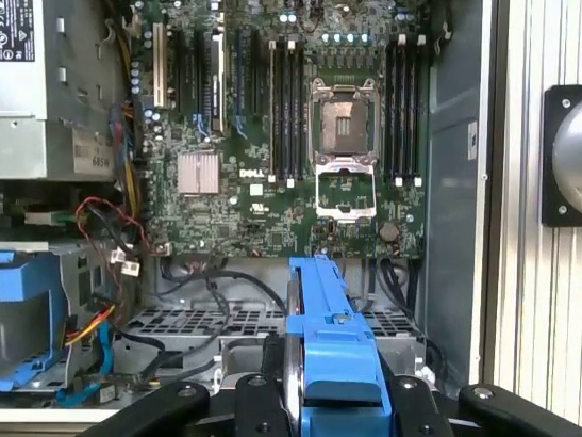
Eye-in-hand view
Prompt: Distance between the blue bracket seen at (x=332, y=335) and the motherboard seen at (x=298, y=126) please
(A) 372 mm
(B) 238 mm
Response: (A)

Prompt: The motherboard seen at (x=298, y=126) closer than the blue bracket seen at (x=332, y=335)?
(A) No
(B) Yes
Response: (A)

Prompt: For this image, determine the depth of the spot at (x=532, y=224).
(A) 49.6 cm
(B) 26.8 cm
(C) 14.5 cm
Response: (A)

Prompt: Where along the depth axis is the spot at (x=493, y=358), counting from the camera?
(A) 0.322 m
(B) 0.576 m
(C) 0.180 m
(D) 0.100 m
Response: (A)

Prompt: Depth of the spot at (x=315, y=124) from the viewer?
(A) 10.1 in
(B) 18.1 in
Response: (B)

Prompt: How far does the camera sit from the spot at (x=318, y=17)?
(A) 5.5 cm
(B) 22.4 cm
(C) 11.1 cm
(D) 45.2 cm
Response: (D)

